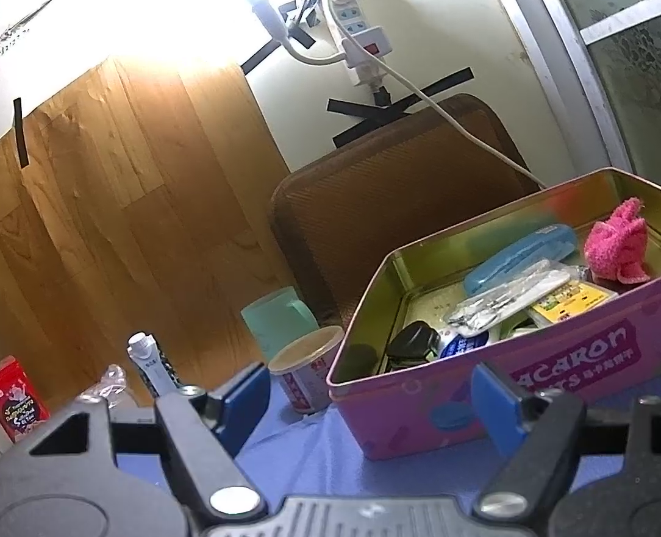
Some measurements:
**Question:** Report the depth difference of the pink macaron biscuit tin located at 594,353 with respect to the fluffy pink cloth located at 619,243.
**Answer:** about -9.7 cm

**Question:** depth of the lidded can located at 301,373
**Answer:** about 41.4 cm

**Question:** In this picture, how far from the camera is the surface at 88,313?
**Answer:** about 68.5 cm

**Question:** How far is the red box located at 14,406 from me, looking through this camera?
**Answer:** about 57.5 cm

